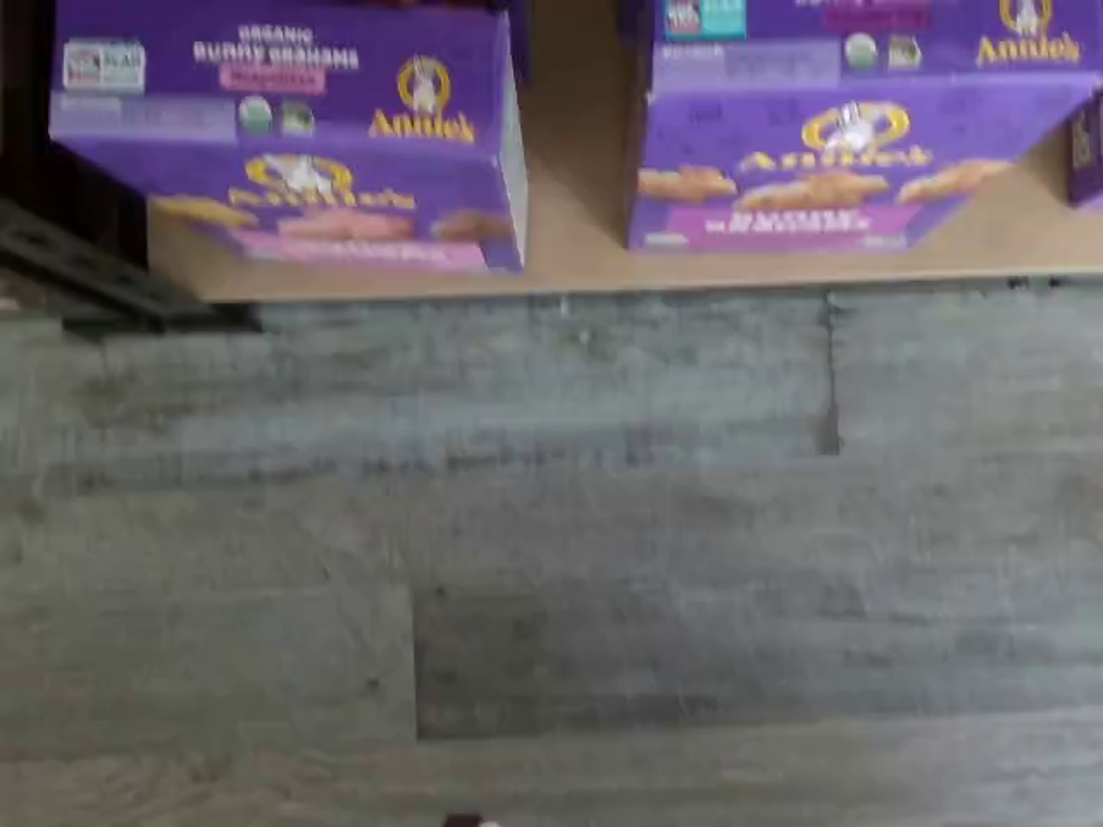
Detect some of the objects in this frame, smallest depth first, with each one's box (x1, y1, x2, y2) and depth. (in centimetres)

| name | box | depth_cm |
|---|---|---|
| purple cracker box | [50, 0, 527, 270] | 31.6 |
| purple cracker box | [629, 0, 1101, 252] | 34.1 |

